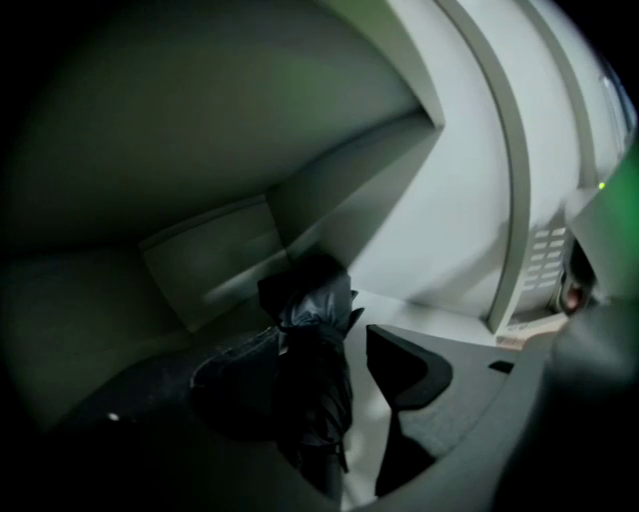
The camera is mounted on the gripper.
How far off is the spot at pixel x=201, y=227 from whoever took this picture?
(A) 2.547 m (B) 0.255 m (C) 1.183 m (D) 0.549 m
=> B
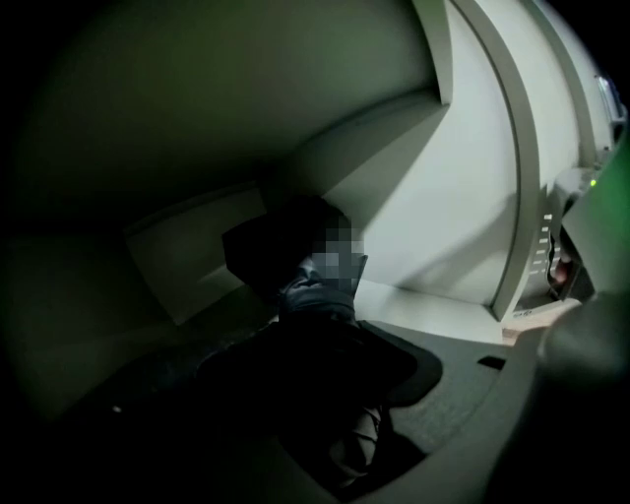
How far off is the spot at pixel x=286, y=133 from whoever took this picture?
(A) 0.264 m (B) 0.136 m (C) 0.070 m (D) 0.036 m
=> B
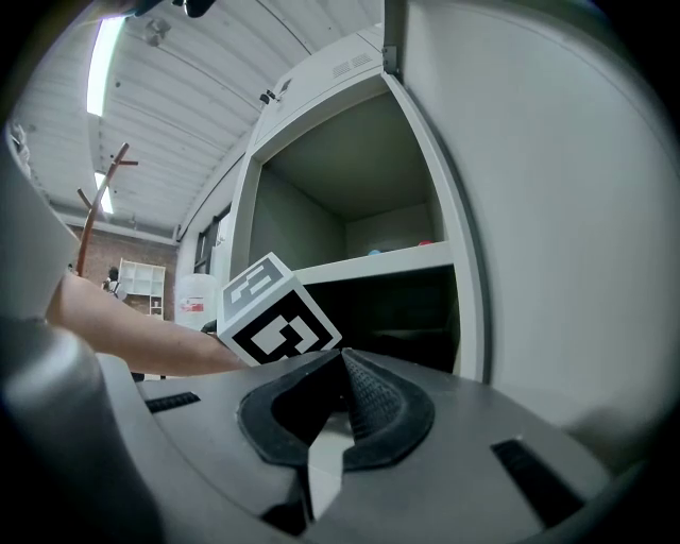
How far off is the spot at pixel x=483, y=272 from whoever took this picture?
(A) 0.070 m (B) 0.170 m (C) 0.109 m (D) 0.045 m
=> A
